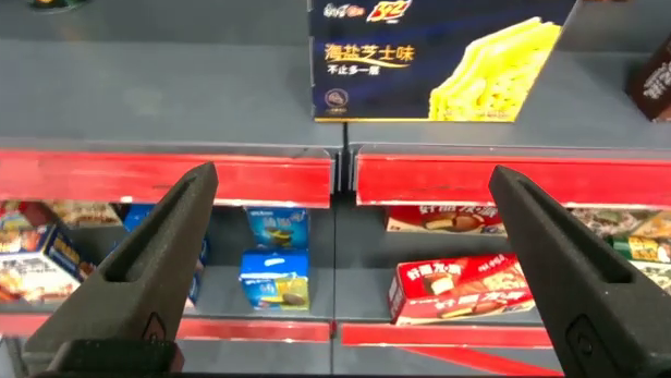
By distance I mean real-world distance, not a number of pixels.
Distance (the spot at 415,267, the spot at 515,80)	314mm
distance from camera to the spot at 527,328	540mm
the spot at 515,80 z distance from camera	222mm
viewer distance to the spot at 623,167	235mm
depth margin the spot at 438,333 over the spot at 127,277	465mm
